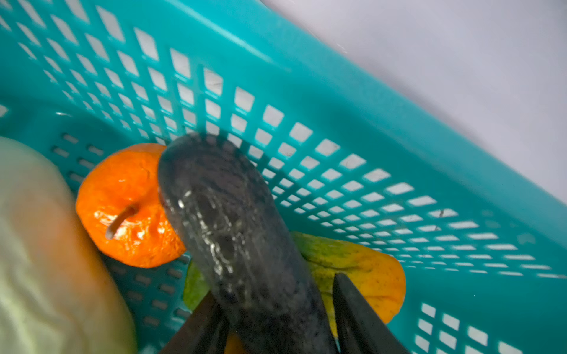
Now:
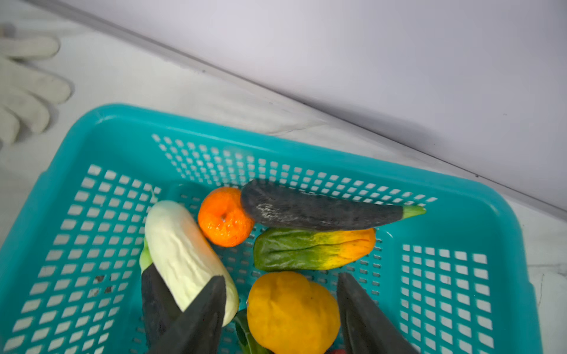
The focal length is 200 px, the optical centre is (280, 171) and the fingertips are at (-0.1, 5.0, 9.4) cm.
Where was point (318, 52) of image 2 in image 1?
out of view
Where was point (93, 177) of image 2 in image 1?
out of view
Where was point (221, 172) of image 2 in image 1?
[145, 105]
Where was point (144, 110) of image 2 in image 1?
out of view
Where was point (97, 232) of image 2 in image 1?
out of view
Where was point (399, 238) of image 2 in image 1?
[418, 291]
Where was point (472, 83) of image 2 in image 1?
out of view
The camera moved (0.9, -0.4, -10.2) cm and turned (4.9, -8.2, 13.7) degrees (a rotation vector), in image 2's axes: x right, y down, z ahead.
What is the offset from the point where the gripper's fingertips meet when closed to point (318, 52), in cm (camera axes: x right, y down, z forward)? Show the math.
In image 1: out of view, so can't triangulate
Estimated depth: about 22.5 cm
Right of the camera: about 4.3 cm
Down from the camera: about -12.6 cm
From the fingertips = (right, down, depth) - fingertips = (4.3, -12.6, 22.5) - (-0.1, 5.0, 9.4) = (4.4, -17.6, 13.1) cm
Would the fingertips close on that exact spot? no
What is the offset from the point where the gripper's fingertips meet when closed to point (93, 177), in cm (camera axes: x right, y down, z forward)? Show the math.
In image 1: out of view, so can't triangulate
Estimated depth: about 16.9 cm
Right of the camera = (x - centre x) * depth / focal length = (93 - 280) * 16.9 / 200 = -15.8 cm
Down from the camera = (y - centre y) * depth / focal length = (177 - 171) * 16.9 / 200 = 0.5 cm
From the fingertips = (right, down, depth) - fingertips = (-15.8, 0.5, 16.9) - (-0.1, 5.0, 9.4) = (-15.7, -4.5, 7.5) cm
Would the fingertips close on that exact spot? no
